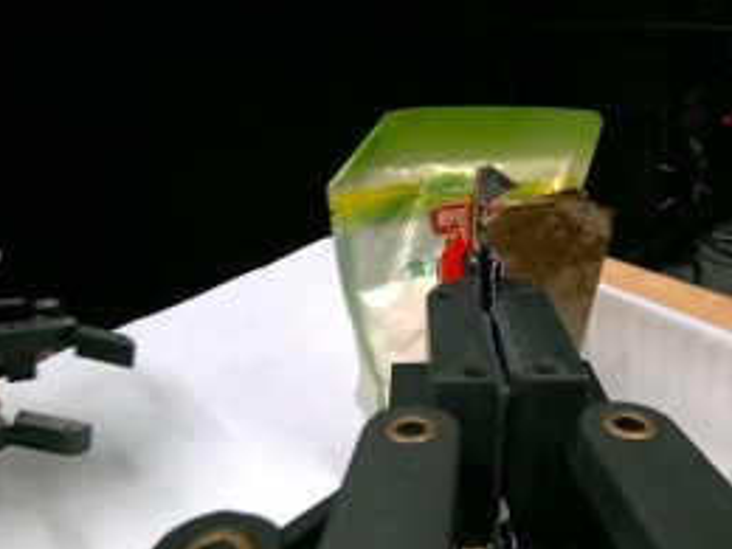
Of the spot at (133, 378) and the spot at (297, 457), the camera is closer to the spot at (297, 457).
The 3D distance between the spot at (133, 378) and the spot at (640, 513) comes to 0.53 metres.
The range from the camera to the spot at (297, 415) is 0.45 metres.
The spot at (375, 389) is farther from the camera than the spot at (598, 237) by 0.09 metres.
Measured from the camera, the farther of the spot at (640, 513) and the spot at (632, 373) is the spot at (632, 373).
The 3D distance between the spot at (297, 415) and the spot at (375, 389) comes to 0.10 metres.
